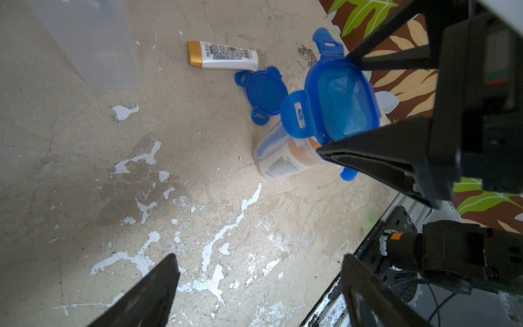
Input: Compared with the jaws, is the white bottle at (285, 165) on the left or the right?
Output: right
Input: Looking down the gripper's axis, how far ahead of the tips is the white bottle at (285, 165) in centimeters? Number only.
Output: 14.9
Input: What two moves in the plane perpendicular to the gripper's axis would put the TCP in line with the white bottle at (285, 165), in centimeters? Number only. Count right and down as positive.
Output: [3.3, 2.4]
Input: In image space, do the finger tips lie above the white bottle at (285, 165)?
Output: no
